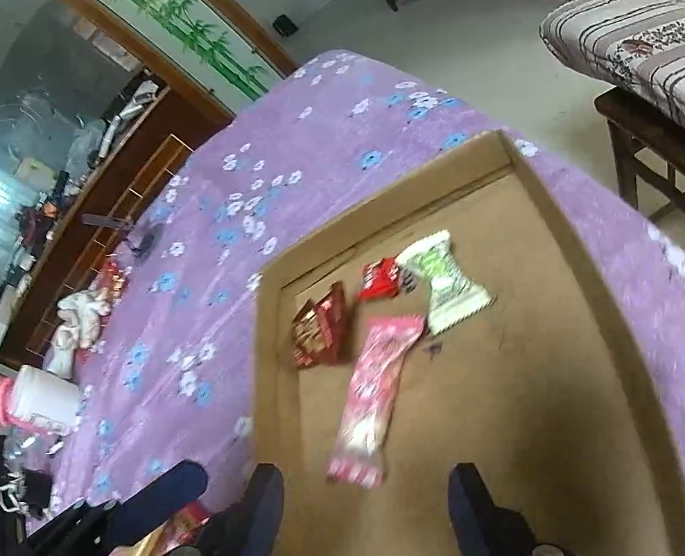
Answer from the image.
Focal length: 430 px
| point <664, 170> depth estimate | 61.9 centimeters |
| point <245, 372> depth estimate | 33.8 centimeters |
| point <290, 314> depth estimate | 32.6 centimeters |
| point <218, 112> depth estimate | 118.5 centimeters |
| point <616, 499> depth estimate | 13.4 centimeters |
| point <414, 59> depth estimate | 202.5 centimeters |
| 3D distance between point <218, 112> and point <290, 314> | 106.7 centimeters |
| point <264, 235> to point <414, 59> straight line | 200.0 centimeters |
